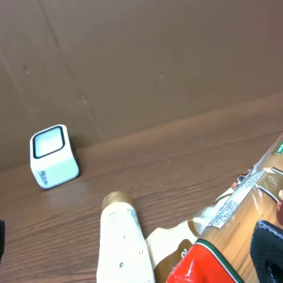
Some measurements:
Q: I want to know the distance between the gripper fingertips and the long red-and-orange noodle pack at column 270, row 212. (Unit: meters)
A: about 0.17 metres
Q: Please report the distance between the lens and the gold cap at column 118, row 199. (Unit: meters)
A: about 0.35 metres
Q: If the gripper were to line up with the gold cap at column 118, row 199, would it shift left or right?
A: left
